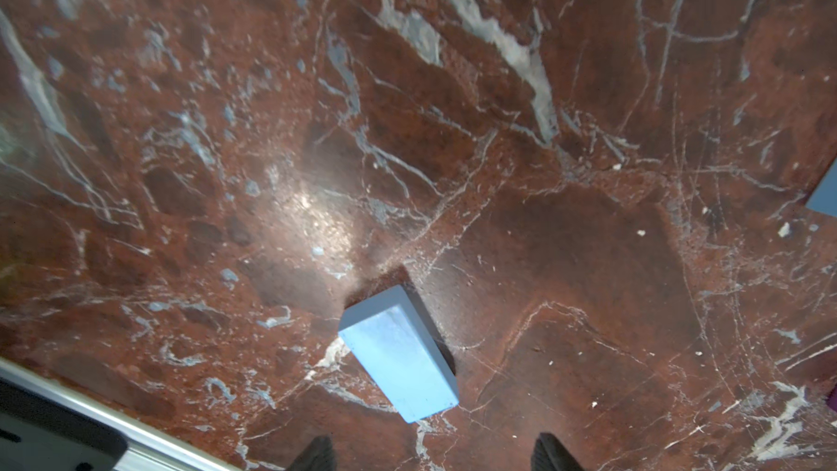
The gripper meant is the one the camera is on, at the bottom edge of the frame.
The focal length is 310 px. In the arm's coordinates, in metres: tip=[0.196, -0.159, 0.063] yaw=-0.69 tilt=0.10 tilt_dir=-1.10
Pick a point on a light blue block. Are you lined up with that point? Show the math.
Light blue block: pixel (400, 353)
Going straight down, the gripper lands at: (425, 352)
Offset right in the picture ≈ -0.011 m
Offset up in the picture ≈ 0.000 m
Picture right, in the arm's axes = (cos(yaw), sin(yaw)) = (cos(-0.69), sin(-0.69)) = (0.771, -0.637)
Picture up, in the arm's axes = (-sin(yaw), cos(yaw)) = (0.637, 0.771)
Move = offset right · picture right + offset up · picture up = -0.011 · (0.771, -0.637) + 0.000 · (0.637, 0.771) = (-0.008, 0.007) m
Target = tip + move = (0.196, -0.159) + (-0.008, 0.007) = (0.188, -0.152) m
Length of the move = √((-0.008)² + 0.007²) = 0.011 m
Lined up (within 0.02 m)? 0.011 < 0.02, so yes
